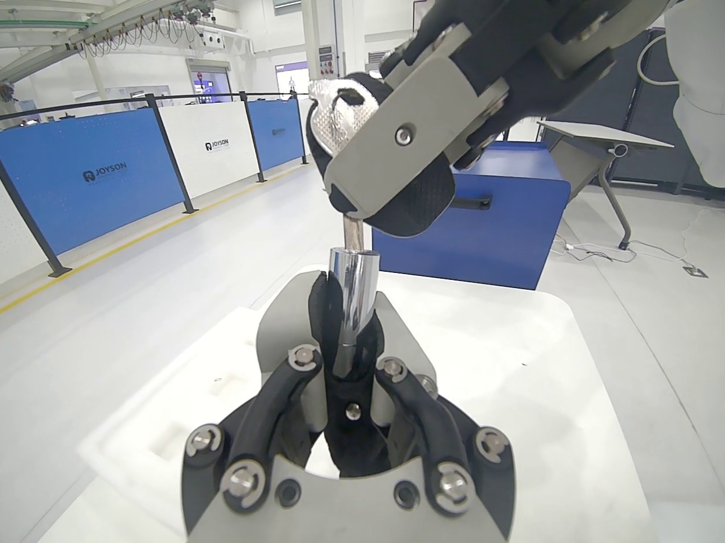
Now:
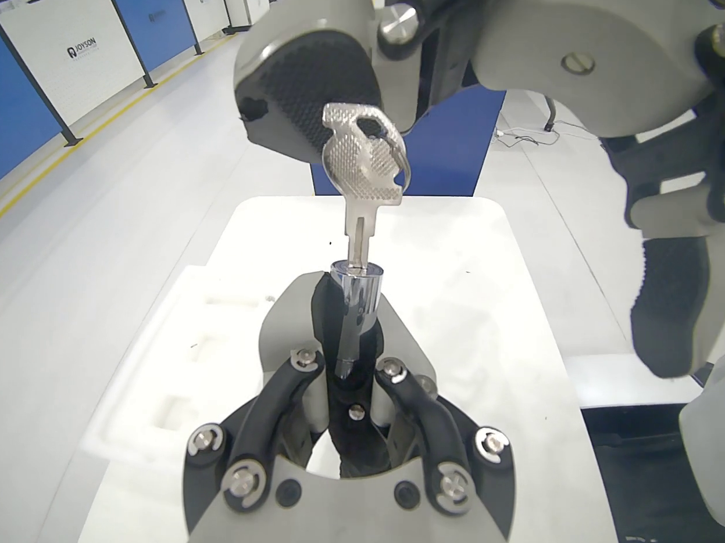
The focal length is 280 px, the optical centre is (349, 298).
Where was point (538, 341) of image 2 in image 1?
[612, 462]
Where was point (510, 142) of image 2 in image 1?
[581, 256]
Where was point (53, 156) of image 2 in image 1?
[170, 218]
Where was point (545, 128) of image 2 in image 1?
[619, 246]
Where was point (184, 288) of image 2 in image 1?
[229, 327]
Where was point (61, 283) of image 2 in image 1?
[138, 316]
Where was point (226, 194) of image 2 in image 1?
[297, 268]
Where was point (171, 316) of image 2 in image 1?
[210, 349]
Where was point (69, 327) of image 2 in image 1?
[129, 355]
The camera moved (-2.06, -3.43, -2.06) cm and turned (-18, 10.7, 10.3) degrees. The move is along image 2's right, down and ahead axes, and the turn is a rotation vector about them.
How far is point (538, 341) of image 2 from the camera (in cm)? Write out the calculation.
In image 1: (612, 462)
Lens distortion: too large to triangulate
Depth by eye ≈ 40.3 cm
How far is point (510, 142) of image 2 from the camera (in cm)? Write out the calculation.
In image 1: (581, 256)
Lens distortion: too large to triangulate
Depth by eye ≈ 202.1 cm
